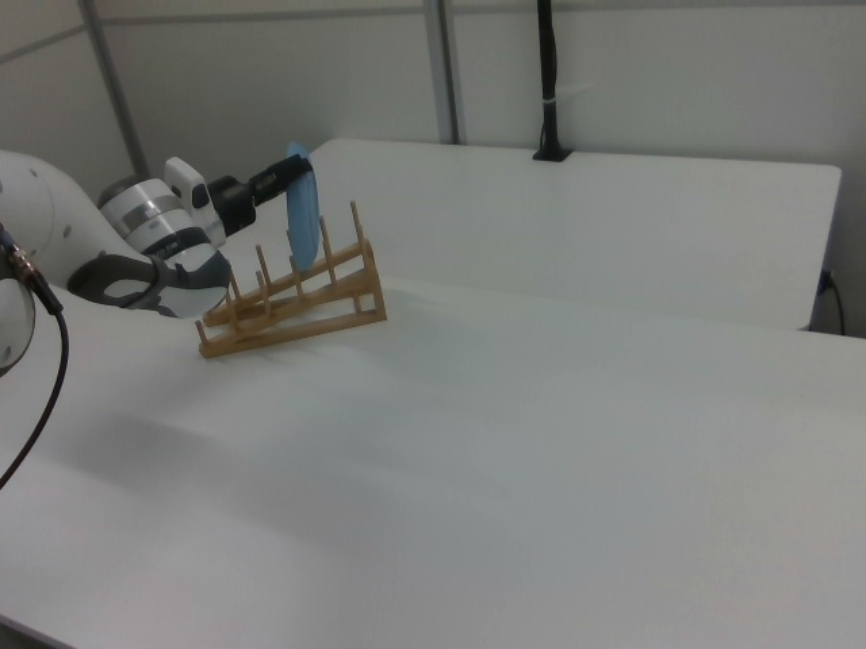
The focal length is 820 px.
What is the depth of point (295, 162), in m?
1.200
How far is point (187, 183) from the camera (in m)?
1.052
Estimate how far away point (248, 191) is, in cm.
112.7
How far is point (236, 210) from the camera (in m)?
1.119
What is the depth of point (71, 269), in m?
0.795
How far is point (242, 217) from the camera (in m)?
1.130
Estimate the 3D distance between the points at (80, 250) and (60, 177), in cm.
7.0
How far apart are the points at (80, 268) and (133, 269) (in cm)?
5.5
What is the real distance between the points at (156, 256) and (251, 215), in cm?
20.6
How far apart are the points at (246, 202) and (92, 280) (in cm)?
34.9
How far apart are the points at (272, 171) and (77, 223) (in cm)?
38.4
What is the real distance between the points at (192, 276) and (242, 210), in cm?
20.5
